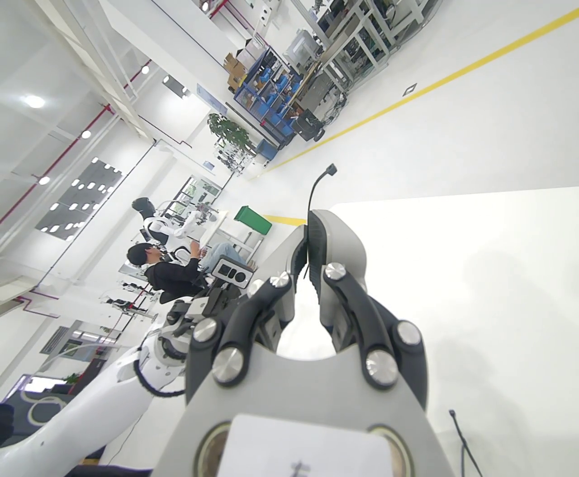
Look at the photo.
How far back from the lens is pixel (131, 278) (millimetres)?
5276 mm

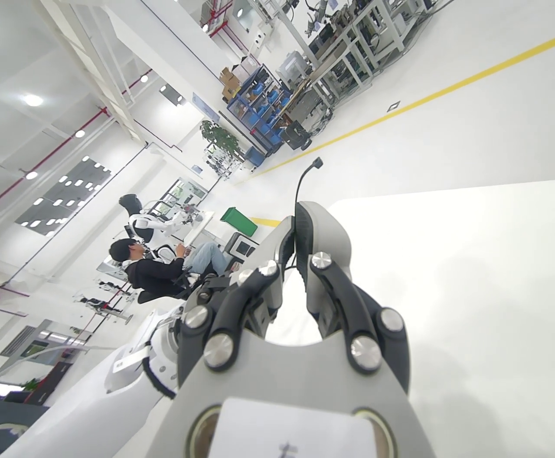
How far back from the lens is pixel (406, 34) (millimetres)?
2802 mm

